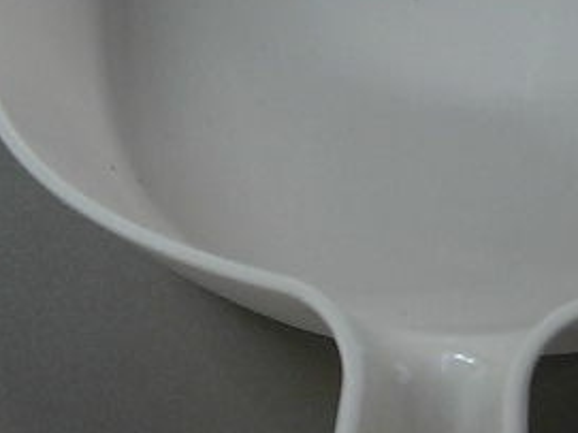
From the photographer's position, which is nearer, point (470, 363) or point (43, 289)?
point (470, 363)

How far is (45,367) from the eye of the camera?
9.59 inches

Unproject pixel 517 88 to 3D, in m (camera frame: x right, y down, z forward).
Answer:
(0.057, -0.033, 0.249)

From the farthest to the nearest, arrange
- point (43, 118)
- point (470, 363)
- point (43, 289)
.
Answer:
point (43, 289) > point (43, 118) > point (470, 363)

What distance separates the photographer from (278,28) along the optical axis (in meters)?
0.266

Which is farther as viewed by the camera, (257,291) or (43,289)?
(43,289)

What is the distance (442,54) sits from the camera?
10.07 inches

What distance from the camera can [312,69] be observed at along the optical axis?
0.260 metres

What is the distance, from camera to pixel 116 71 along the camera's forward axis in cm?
26.8

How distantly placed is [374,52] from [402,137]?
0.026m

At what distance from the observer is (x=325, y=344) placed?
0.233 meters

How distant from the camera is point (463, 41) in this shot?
0.256 metres

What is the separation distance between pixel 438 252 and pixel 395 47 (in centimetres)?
5.8

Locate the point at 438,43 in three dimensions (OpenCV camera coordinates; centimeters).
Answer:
(3.9, -4.5, 25.7)

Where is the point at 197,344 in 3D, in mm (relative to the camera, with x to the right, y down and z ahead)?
(-22, 30, 239)

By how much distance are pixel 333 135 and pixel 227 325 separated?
55 mm

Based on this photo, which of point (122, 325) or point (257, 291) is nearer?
point (257, 291)

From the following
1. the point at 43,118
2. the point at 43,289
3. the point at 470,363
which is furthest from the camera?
the point at 43,289

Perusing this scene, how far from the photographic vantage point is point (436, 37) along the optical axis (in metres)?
0.258

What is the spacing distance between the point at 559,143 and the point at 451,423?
0.097 metres

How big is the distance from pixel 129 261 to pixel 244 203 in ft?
0.103

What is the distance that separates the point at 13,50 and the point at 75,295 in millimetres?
59

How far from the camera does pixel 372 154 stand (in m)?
0.248
